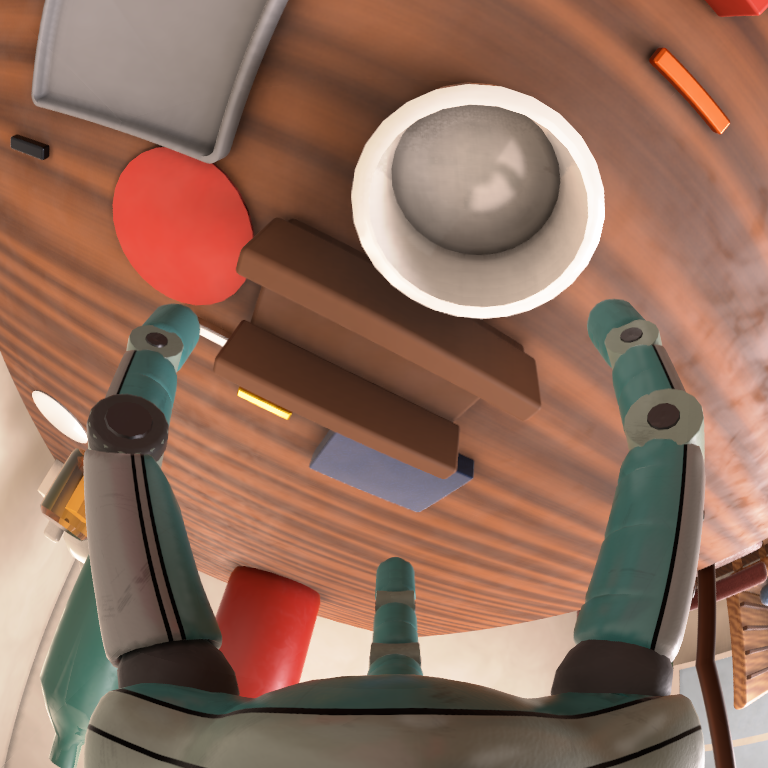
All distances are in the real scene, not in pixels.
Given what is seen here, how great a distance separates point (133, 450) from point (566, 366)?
0.793 ft

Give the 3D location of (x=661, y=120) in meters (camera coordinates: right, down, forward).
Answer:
(0.130, -0.123, 0.118)

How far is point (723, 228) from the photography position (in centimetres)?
14.2

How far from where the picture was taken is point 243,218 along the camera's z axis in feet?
0.651

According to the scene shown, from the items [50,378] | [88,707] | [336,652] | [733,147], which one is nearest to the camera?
[733,147]

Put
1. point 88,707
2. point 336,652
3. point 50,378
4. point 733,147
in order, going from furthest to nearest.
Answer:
1. point 336,652
2. point 88,707
3. point 50,378
4. point 733,147

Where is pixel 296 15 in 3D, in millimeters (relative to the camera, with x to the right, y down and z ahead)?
(-40, -168, 117)

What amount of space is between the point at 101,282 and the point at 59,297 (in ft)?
0.270

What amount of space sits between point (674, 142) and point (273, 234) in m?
0.204

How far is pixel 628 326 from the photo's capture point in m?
0.093

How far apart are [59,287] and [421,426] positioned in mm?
351

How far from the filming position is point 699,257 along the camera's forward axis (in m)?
0.159

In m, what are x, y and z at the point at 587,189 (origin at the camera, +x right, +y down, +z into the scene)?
(0.070, -0.067, 0.109)

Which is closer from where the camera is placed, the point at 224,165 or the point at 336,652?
the point at 224,165

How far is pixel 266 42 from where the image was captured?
0.124m

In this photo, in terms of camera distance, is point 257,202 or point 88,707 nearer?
point 257,202

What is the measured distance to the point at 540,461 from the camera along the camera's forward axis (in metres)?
0.311

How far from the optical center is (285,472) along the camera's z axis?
0.406m

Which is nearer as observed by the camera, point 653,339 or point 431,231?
point 653,339

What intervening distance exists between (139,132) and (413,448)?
0.252 meters

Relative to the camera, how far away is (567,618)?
2619 millimetres

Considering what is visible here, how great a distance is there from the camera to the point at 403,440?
0.243 meters

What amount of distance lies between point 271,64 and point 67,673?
101.6cm
